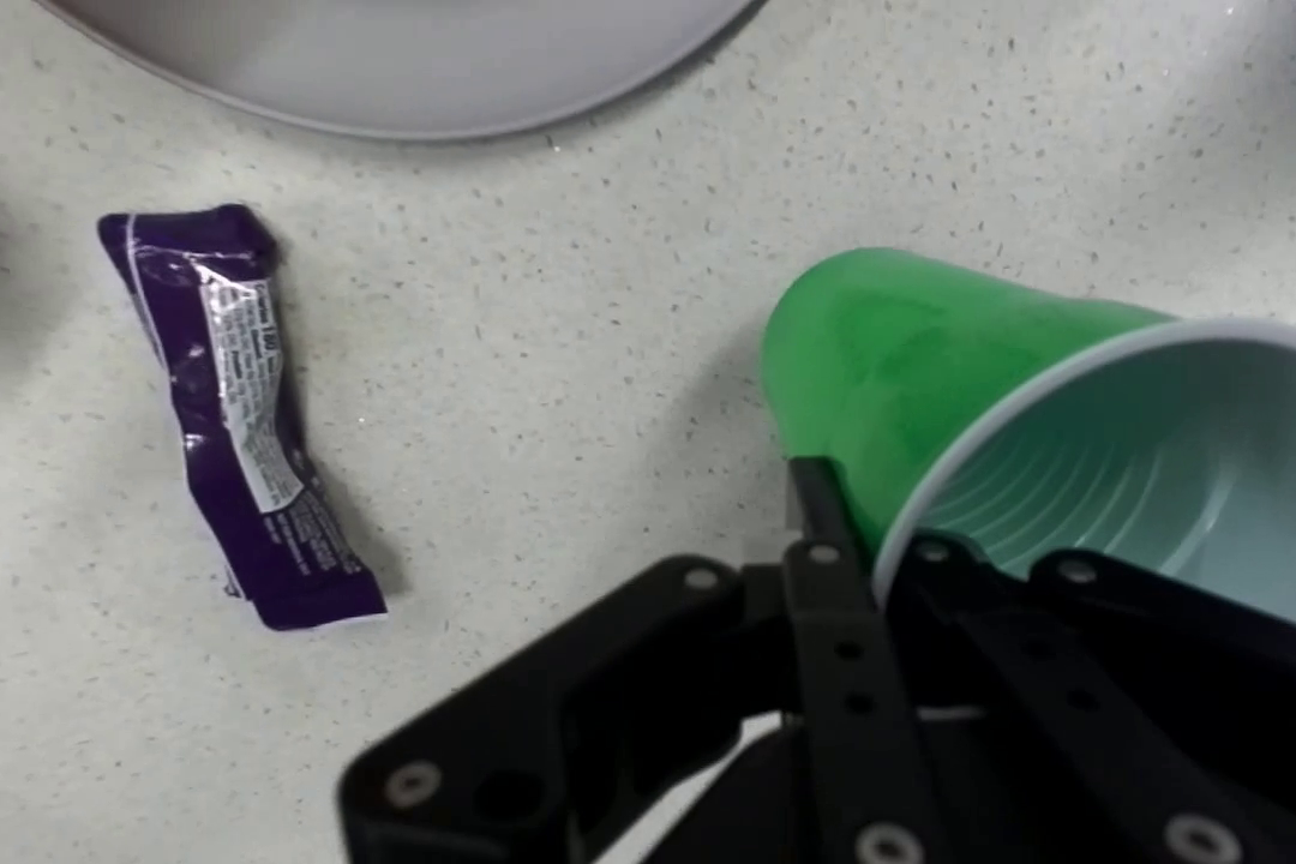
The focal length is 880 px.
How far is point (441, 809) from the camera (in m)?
0.08
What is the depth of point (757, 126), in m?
0.27
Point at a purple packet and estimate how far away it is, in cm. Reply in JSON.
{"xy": [190, 256], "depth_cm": 24.8}
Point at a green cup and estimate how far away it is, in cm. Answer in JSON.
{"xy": [1134, 460], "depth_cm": 18.3}
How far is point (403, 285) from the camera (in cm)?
27.7
